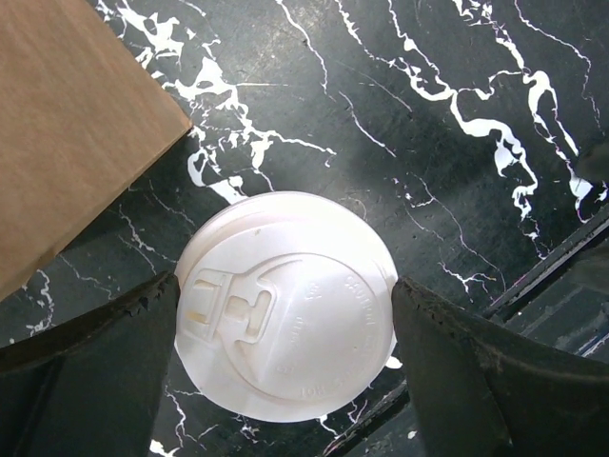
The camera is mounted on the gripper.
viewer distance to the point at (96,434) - 8.3 cm.
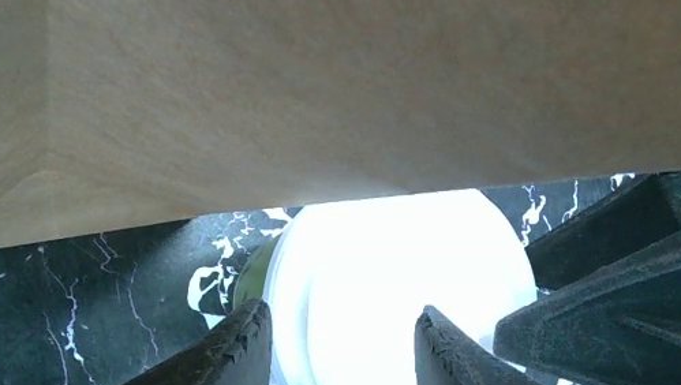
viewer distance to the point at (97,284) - 24.9 cm.
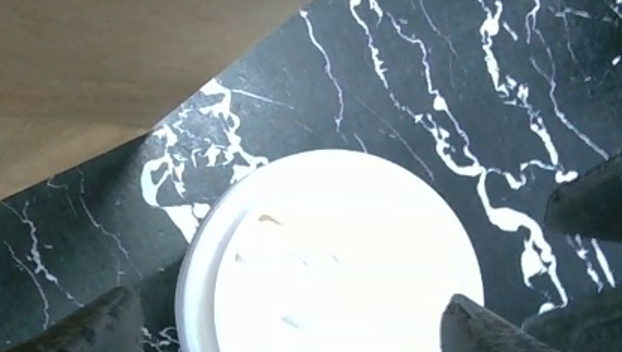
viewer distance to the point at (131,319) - 15.2 cm.
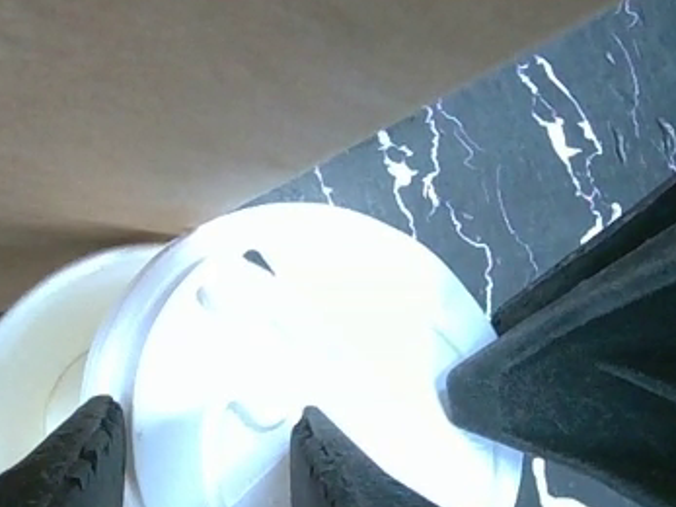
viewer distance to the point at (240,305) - 15.3 cm.
